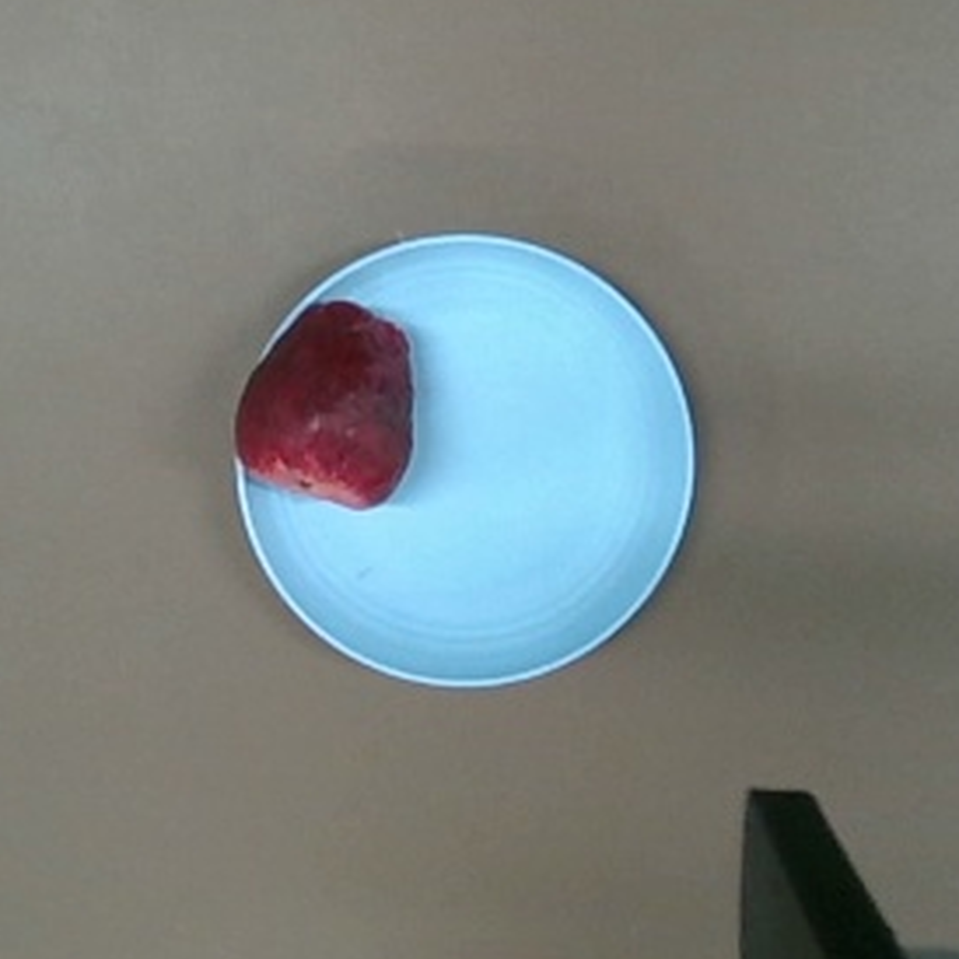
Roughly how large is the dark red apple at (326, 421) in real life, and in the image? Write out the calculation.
Actual size ≈ 8.0 cm
Opposite edges: (307, 491), (359, 306)
Size in pixels = √((359 − 307)² + (491 − 306)²) = 192 px
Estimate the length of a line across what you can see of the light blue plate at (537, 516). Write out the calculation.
Actual size ≈ 19.9 cm
Opposite edges: (400, 677), (548, 250)
Size in pixels = √((548 − 400)² + (677 − 250)²) = 452 px
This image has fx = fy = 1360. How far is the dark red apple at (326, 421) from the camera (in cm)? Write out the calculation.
Depth = focal length × actual size ÷ size in pixels = 1360 × 8.0 ÷ 192 = 56.7 cm
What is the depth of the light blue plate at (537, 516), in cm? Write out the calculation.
Depth = focal length × actual size ÷ size in pixels = 1360 × 19.9 ÷ 452 = 59.9 cm
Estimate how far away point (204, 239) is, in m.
0.61
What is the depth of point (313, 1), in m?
0.60
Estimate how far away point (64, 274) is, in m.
0.61
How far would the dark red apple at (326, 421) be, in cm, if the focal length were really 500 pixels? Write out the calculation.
Depth = focal length × actual size ÷ size in pixels = 500 × 8.0 ÷ 192 = 20.8 cm
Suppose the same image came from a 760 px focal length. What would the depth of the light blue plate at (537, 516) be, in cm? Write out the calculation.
Depth = focal length × actual size ÷ size in pixels = 760 × 19.9 ÷ 452 = 33.5 cm
